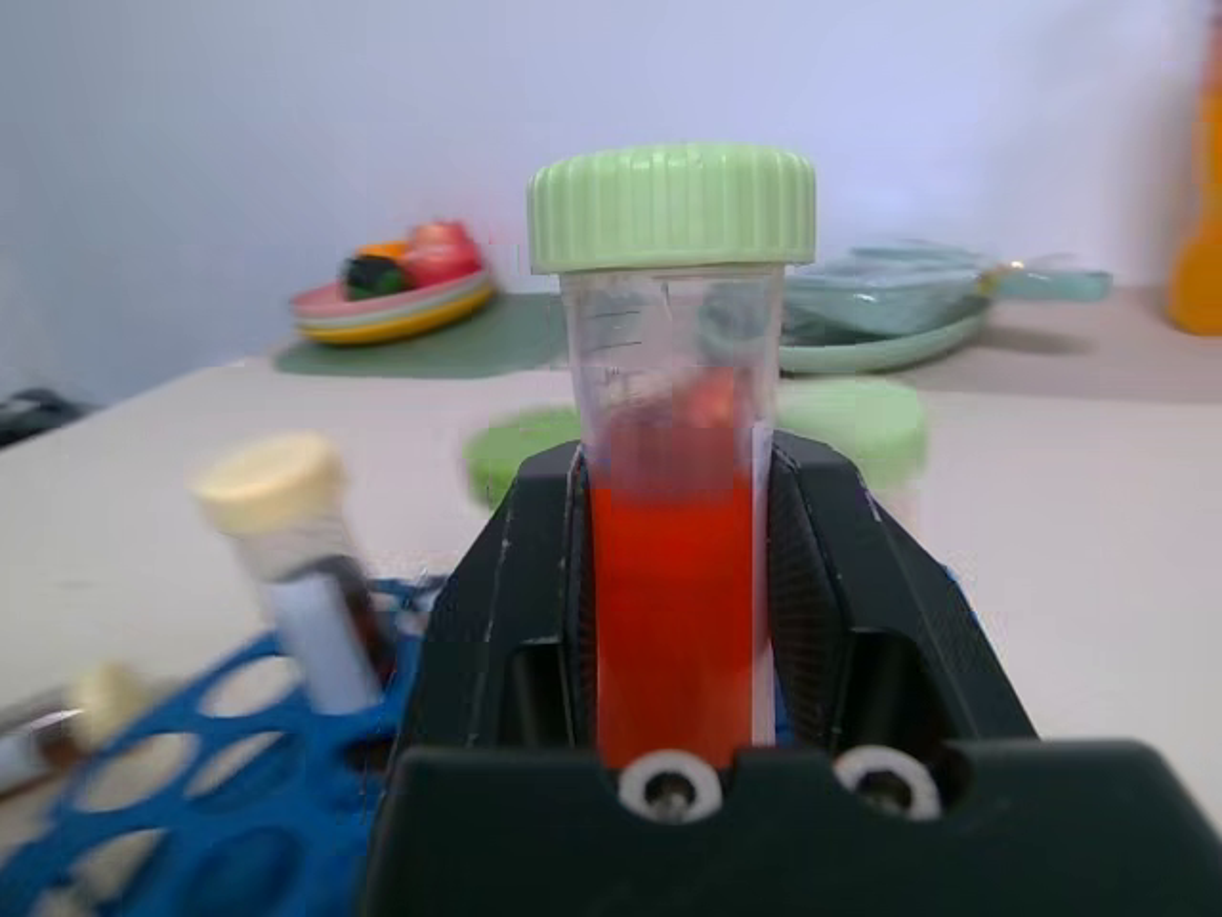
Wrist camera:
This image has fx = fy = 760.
To pick up the cream cap at pixel (281, 478), how wide is it across?
about 3.1 centimetres
Along the viewing direction, how far away is the orange bottle at pixel (1186, 297)?
about 44.0 centimetres
camera to the cream cap at pixel (281, 478) distance pls
about 17.1 centimetres
